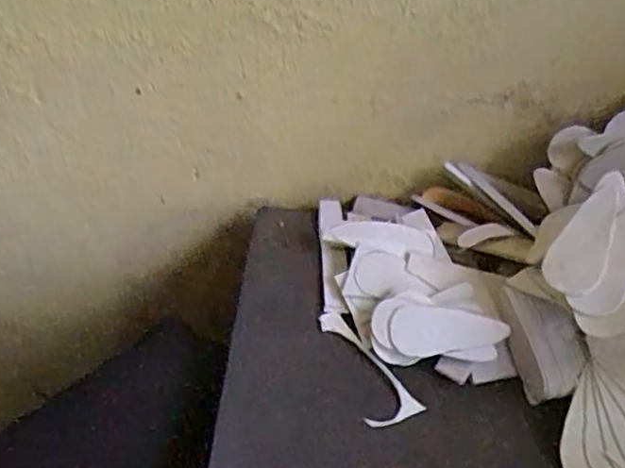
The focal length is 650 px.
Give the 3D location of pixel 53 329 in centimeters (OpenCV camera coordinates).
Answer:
(-26.6, 9.8, 66.3)

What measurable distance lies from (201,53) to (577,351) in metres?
0.297

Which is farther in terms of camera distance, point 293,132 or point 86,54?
point 293,132

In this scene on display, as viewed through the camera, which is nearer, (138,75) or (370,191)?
(138,75)

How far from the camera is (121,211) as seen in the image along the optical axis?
53.6cm

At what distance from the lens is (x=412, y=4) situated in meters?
0.389

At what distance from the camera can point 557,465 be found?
14.92 inches

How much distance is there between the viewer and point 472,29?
40.1cm

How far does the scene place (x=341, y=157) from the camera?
488mm

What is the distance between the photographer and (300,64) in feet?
1.388

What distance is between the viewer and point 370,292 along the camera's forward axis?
1.395ft

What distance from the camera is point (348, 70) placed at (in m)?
0.425

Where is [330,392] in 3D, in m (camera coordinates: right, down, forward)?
(0.011, 0.096, 0.395)

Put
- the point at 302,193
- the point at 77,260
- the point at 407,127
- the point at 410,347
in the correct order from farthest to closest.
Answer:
the point at 77,260
the point at 302,193
the point at 407,127
the point at 410,347

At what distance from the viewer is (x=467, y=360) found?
15.74 inches

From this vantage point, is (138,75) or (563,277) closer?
(563,277)

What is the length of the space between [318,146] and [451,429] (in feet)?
0.718

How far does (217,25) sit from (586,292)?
0.880ft

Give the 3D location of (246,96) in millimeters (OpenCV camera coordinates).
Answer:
(-46, -95, 446)

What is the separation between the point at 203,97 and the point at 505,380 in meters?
0.276

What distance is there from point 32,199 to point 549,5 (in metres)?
0.415

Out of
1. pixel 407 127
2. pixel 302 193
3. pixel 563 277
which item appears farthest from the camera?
pixel 302 193

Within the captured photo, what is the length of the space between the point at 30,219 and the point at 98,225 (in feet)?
0.190
